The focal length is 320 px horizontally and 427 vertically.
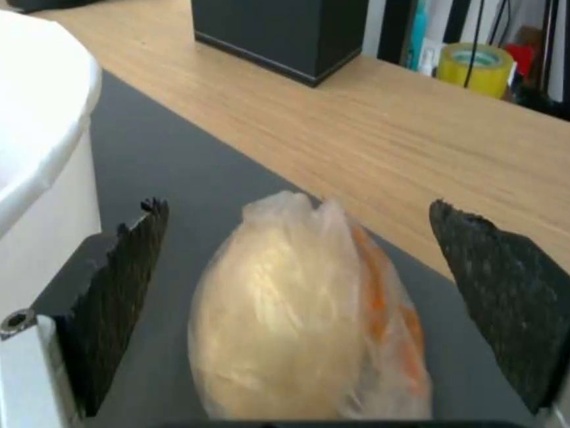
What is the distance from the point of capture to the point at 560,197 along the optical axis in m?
0.242

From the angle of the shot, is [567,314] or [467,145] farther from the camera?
[467,145]

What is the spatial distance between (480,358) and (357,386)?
0.258 feet

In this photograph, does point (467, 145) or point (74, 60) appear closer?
point (74, 60)

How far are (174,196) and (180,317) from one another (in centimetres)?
8.1

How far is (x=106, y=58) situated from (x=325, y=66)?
26.3 centimetres

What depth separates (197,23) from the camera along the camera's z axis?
1.430ft

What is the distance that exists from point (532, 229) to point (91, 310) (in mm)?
259

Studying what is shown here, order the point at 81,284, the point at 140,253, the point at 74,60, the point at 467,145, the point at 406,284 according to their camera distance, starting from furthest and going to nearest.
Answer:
the point at 467,145
the point at 406,284
the point at 74,60
the point at 140,253
the point at 81,284

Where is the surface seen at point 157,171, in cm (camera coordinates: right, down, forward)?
(-10.0, -2.5, 24.7)

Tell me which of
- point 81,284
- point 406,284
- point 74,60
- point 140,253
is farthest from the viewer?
point 406,284

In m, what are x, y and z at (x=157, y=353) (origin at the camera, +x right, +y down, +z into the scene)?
(-0.064, 0.053, 0.160)

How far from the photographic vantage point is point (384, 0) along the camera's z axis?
1.779 feet

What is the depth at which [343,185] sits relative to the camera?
244 millimetres

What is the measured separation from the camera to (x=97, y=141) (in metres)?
0.271

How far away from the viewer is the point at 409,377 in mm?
136

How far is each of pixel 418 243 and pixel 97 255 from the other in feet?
0.609

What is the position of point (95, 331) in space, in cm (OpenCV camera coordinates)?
(-4.5, 2.1, 7.5)

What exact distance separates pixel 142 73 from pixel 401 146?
0.931ft

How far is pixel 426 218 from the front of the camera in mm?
224

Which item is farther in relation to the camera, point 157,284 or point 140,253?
point 157,284

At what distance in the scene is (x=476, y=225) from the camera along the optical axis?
0.104 metres

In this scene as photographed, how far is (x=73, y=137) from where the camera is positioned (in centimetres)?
12.5
